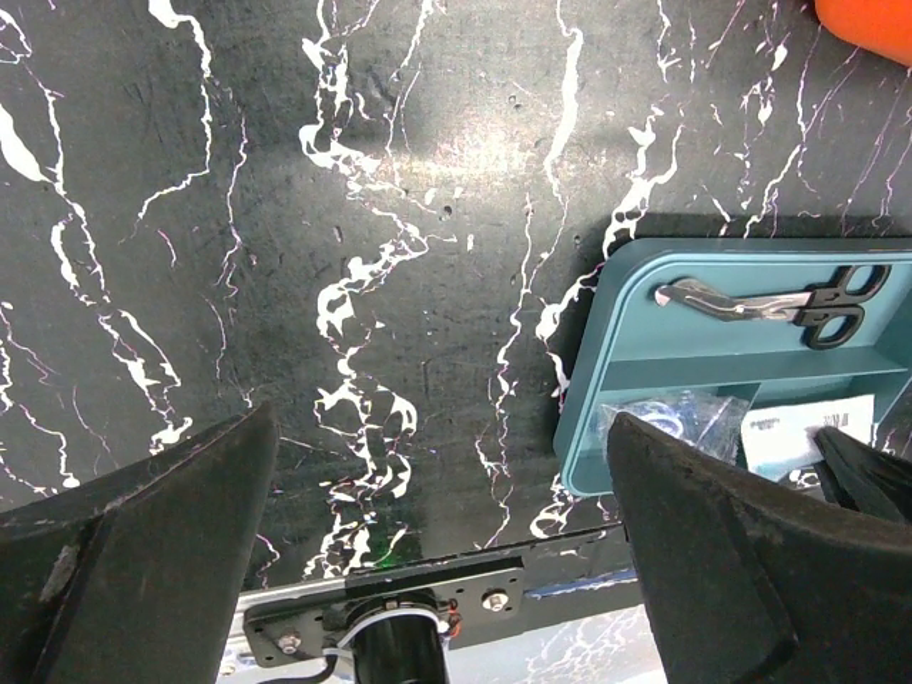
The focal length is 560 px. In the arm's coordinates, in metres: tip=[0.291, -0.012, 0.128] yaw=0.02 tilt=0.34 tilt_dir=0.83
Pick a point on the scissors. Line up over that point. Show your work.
Scissors: pixel (821, 305)
Spot straight below the gripper: (380, 240)
Error right in the image ≈ 0.242 m
Error up in the image ≈ -0.060 m
Image right, in the arm's axes = (cos(yaw), sin(yaw)) = (cos(0.02), sin(0.02)) = (1.000, 0.020)
Image up, in the arm's axes = (-sin(yaw), cos(yaw)) = (-0.020, 1.000)
Move = error right * image right + error up * image up = 0.242 * (1.000, 0.020) + (-0.060) * (-0.020, 1.000) = (0.243, -0.055) m
Target = tip + move = (0.291, -0.012) + (0.243, -0.055) = (0.534, -0.067) m
Distance to move = sqrt(0.243^2 + (-0.055)^2) = 0.249 m
Lined up before the move (within 0.02 m)? 0.249 >= 0.02, so no
